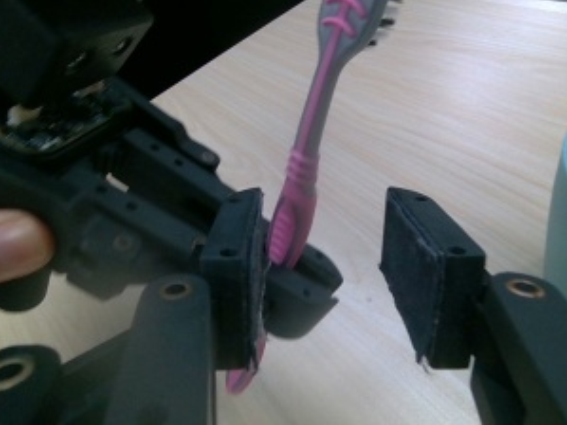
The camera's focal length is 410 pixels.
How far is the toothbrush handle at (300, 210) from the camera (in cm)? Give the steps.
Real size ≈ 1.1 cm
Opposite edges: (278, 204), (313, 214)
Size in the image = √((313 − 278)² + (214 − 204)²) = 36 px
Depth = focal length × real size / size in the image = 410 × 1.1 / 36 = 12.5 cm
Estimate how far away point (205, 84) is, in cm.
50.1
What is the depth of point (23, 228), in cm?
10.8
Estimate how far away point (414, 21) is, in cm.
46.4
